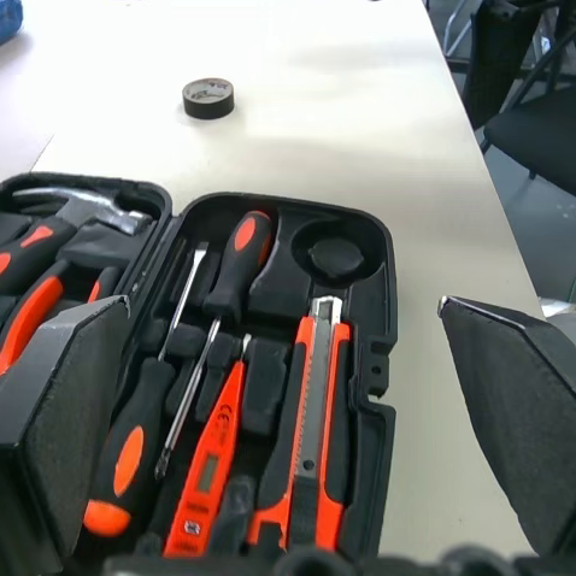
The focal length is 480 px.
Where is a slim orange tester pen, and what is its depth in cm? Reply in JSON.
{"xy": [210, 460], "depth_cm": 21.3}
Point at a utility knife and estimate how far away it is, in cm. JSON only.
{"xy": [311, 418], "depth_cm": 22.1}
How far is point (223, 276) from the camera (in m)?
0.283
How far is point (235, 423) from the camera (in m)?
0.227
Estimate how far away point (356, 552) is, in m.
0.187
